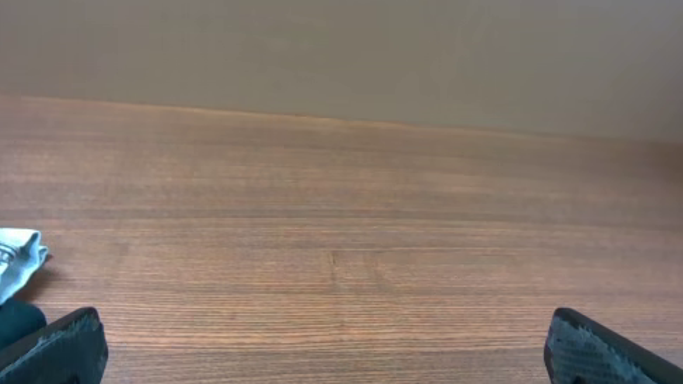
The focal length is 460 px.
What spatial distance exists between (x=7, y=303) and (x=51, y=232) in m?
0.111

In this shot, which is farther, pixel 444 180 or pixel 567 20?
pixel 567 20

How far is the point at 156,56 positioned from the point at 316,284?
368 mm

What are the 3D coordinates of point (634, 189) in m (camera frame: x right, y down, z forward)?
(0.369, -0.004, 0.581)

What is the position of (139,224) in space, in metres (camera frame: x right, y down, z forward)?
(-0.170, 0.027, 0.381)

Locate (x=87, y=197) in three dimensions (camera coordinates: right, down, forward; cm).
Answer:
(-22.7, 0.5, 40.1)

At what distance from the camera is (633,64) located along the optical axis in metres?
0.644

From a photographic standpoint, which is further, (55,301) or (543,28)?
(543,28)

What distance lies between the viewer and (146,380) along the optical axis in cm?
26.6

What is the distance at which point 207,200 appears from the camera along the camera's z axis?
42.4 cm

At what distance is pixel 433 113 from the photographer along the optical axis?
0.645 meters

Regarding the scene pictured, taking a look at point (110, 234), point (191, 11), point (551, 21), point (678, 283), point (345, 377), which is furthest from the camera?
point (551, 21)

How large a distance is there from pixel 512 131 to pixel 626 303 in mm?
344

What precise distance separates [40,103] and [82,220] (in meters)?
0.260

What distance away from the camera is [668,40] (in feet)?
2.066

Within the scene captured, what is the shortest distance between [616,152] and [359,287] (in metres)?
0.517

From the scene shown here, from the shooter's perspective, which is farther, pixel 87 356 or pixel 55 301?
pixel 55 301

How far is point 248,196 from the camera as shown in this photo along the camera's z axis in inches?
17.38

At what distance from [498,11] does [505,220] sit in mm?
277

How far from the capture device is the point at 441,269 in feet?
1.290

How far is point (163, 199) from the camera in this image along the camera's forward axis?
1.367ft

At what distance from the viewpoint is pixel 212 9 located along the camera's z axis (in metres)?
0.521

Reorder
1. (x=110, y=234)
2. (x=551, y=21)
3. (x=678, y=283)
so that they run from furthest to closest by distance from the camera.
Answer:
(x=551, y=21) → (x=678, y=283) → (x=110, y=234)
